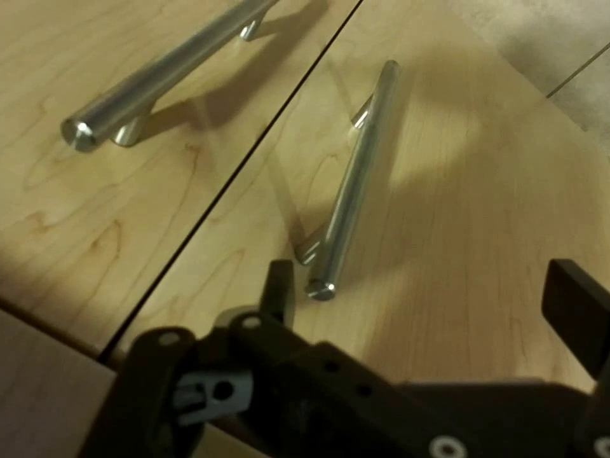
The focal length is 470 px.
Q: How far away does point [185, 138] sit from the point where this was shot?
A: Point [185, 138] sits about 21.1 centimetres away.
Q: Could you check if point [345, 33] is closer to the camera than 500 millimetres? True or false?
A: True
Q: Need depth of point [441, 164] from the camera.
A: Roughly 34.0 centimetres from the viewpoint.
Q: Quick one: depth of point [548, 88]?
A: I'd estimate 74.1 centimetres.
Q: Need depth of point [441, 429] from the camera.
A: Maybe 7.3 centimetres.
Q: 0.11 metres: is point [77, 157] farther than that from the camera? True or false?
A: True
